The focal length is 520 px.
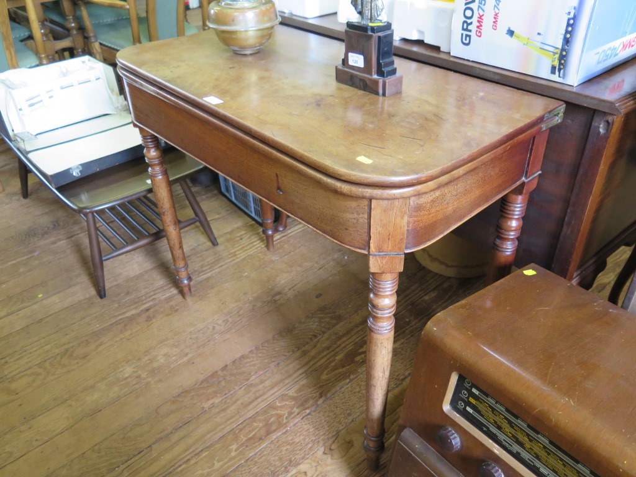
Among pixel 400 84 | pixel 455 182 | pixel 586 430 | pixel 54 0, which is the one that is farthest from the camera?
pixel 54 0

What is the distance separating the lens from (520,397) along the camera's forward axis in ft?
2.59

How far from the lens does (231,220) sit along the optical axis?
7.15 feet

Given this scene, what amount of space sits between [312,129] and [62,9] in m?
2.68

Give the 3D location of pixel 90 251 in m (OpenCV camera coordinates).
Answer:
(-0.79, 0.04, 1.80)

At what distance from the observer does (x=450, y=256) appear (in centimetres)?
176

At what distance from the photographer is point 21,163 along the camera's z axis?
2.15 meters

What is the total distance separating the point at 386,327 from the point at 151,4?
2059mm

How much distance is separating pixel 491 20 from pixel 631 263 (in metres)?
0.73

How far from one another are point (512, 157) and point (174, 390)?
3.54 ft

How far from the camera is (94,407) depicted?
4.69ft

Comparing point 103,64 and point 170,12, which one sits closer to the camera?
point 103,64

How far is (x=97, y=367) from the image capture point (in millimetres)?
1543

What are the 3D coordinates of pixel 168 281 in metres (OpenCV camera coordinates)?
(-0.53, 0.15, 1.86)

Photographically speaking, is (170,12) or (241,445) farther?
(170,12)

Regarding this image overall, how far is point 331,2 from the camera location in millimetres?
1544

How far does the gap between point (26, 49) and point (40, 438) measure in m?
2.04

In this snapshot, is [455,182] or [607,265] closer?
[455,182]

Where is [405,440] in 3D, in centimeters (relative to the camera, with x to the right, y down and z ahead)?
(17, 39, 101)

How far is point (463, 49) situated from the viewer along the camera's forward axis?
1163mm

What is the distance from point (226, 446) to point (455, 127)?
95cm

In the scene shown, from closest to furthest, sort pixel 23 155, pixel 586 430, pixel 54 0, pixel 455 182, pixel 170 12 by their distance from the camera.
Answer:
pixel 586 430
pixel 455 182
pixel 23 155
pixel 170 12
pixel 54 0

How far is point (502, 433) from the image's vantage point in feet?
2.77
